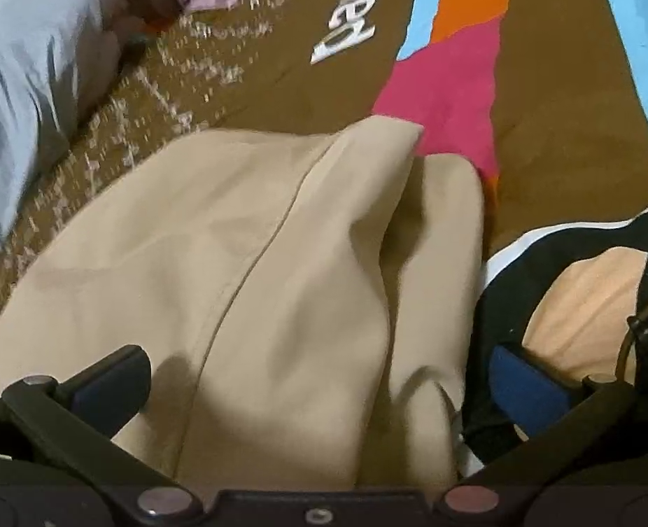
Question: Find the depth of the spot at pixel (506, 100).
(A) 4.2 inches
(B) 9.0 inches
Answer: B

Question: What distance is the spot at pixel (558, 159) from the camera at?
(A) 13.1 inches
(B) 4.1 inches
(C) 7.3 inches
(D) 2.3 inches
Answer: C

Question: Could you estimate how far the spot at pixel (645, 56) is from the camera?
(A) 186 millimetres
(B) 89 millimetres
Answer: A

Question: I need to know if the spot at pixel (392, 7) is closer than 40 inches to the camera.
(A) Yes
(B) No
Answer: A

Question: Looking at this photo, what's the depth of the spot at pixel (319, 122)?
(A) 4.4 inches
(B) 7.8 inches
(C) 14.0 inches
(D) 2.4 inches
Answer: C

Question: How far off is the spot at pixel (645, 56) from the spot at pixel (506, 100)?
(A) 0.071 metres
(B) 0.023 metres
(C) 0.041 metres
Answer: A

